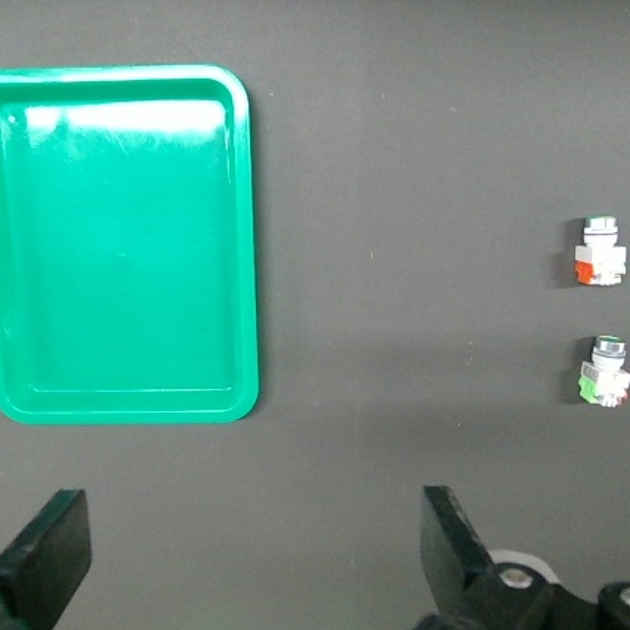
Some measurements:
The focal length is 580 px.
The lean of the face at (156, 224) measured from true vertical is 90°.
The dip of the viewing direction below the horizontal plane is 78°.
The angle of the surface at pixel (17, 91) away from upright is 37°.
